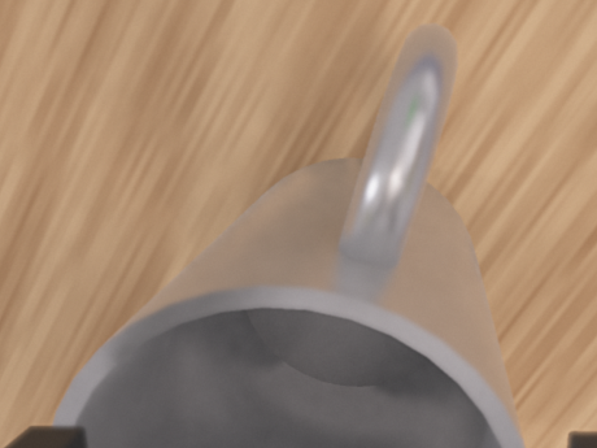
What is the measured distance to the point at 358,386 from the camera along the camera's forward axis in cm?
19.5

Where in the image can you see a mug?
(318, 391)

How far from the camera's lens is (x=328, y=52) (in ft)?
0.572

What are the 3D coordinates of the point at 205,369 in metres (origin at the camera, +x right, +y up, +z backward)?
(-0.022, -0.035, -0.159)

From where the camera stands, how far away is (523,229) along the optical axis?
6.96 inches

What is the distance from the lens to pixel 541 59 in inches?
6.47

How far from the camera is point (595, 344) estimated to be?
18.2 centimetres

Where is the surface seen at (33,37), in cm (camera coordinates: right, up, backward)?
(-7.0, 5.0, -18.8)

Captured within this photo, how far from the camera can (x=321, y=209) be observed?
124 millimetres

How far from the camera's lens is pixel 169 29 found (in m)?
0.181

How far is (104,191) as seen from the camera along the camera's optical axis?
0.646ft
